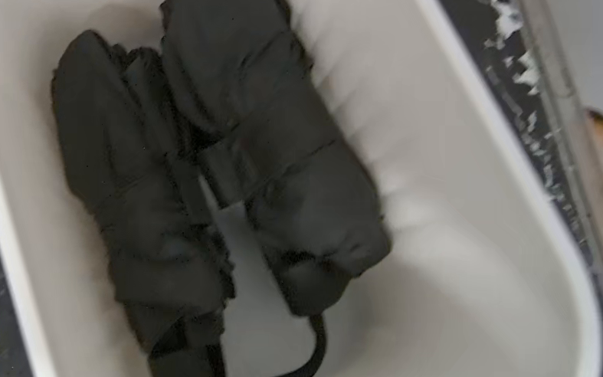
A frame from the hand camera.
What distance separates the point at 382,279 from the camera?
The point at 382,279 sits about 0.273 meters away.
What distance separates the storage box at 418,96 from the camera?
The storage box at 418,96 sits about 0.211 meters away.
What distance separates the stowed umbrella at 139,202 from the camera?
The stowed umbrella at 139,202 sits about 0.225 meters away.
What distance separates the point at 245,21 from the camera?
The point at 245,21 sits about 0.243 meters away.
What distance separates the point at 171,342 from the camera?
The point at 171,342 sits about 0.226 meters away.
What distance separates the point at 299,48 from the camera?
The point at 299,48 sits about 0.254 meters away.
